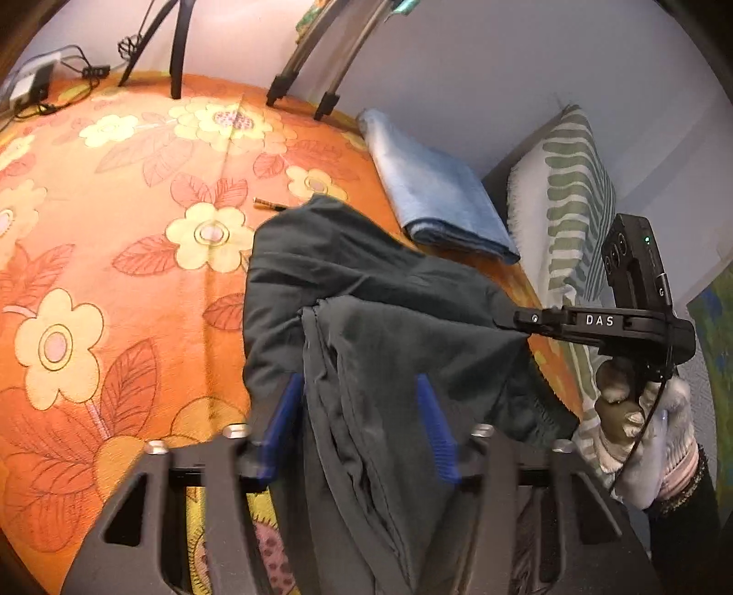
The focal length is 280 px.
1. Looking at this photo, what's the depth of point 231,430 in m?
0.073
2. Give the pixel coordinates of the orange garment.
can't see any orange garment
3. In this image, which is closer: point 515,354 or the folded blue towel at 435,197?
point 515,354
